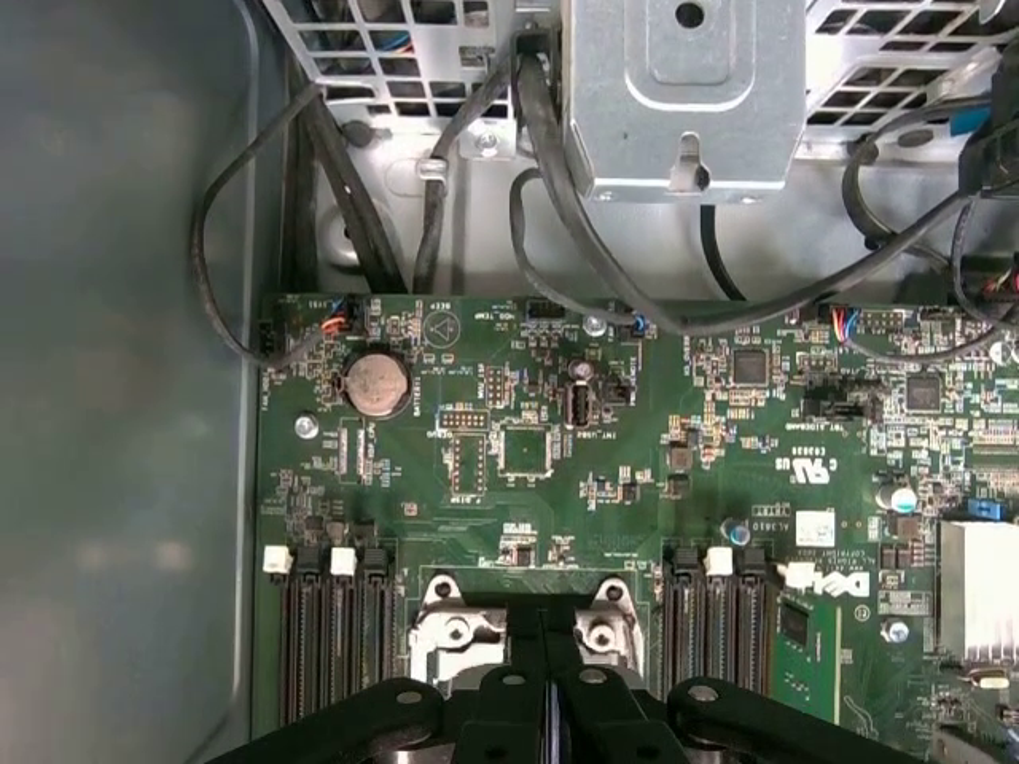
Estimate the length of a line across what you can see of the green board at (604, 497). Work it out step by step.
Actual size ≈ 22.7 cm
Endpoints: (258, 447), (937, 546)
Apparent size = √((937 - 258)² + (546 - 447)²) = 686 px
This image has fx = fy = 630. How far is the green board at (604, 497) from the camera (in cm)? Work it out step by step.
Depth = focal length × actual size / apparent size = 630 × 22.7 / 686 = 20.8 cm
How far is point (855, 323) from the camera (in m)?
0.21
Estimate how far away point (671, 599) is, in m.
0.20
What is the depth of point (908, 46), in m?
0.17
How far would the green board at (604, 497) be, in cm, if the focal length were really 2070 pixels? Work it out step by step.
Depth = focal length × actual size / apparent size = 2070 × 22.7 / 686 = 68.5 cm
